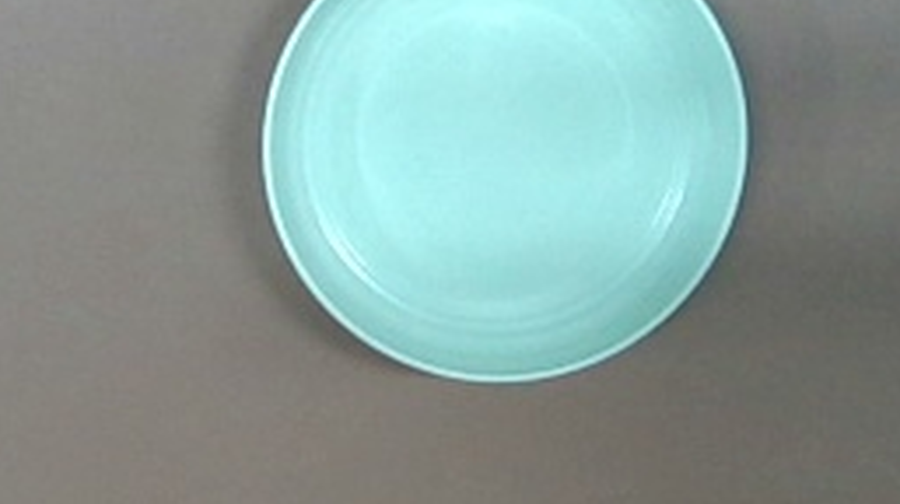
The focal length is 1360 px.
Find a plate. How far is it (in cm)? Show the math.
Position in the image: (502, 110)
Opposite edges: (264, 141), (744, 141)
Size in pixels = 744 - 264 = 480 px
Real size ~ 18.0 cm
Distance = focal length * real size / size in pixels = 1360 * 18.0 / 480 = 51.0 cm
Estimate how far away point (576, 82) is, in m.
0.523
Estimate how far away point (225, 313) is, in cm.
54.6
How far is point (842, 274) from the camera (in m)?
0.529
